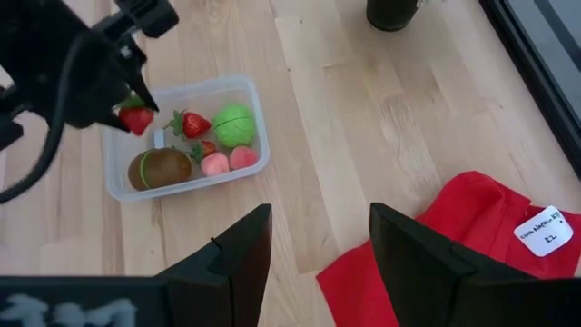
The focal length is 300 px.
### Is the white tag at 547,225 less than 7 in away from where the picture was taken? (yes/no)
No.

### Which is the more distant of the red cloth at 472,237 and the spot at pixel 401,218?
The red cloth at 472,237.

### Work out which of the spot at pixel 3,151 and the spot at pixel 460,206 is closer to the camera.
The spot at pixel 460,206.

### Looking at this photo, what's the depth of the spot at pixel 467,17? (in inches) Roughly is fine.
Approx. 17 in.

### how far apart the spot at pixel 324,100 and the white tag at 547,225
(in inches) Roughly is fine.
Approx. 11 in.

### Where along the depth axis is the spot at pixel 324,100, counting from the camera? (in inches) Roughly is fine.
Approx. 15 in.

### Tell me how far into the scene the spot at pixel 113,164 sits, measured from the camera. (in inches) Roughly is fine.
Approx. 13 in.

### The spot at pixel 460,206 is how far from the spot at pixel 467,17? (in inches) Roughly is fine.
Approx. 11 in.

